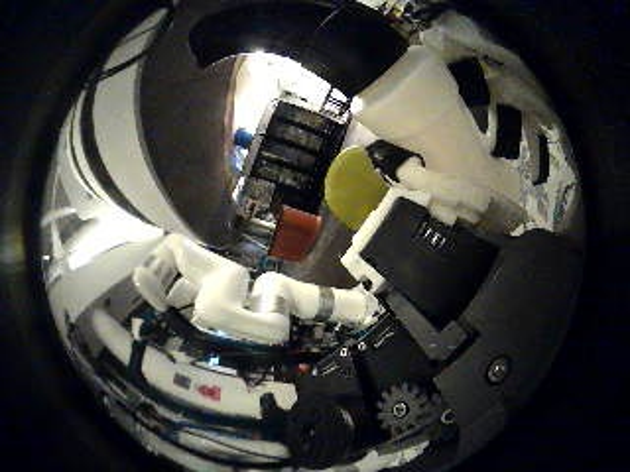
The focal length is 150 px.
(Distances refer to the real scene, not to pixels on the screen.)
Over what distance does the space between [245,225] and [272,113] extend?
313.4cm

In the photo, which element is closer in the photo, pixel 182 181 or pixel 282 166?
pixel 182 181

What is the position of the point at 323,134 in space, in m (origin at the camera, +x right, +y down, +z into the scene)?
(0.260, -2.279, 3.093)

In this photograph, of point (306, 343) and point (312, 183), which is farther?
point (312, 183)

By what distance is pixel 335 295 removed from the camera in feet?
1.240

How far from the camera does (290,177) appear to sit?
136.07 inches

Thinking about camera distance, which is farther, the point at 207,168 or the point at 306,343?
the point at 207,168

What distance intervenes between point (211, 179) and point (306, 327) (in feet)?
10.256

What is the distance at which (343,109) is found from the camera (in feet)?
10.034

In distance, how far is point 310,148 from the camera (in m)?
3.175

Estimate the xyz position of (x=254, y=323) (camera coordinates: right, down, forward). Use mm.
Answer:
(-107, 169, 241)

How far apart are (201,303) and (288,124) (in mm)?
3742

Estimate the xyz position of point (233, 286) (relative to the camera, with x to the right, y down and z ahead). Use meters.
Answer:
(-0.159, 0.107, 0.269)

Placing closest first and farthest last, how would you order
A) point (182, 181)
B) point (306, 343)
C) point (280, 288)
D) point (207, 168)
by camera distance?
1. point (280, 288)
2. point (306, 343)
3. point (182, 181)
4. point (207, 168)

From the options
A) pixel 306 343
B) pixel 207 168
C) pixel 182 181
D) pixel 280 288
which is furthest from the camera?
pixel 207 168

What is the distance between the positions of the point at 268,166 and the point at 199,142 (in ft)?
5.619

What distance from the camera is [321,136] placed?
3122 mm

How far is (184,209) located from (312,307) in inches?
105.32

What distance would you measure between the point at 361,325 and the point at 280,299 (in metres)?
0.264

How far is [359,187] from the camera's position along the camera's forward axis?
71.5cm

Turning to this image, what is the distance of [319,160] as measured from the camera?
3.301m

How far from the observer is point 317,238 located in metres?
3.004

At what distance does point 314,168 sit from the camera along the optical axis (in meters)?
3.413
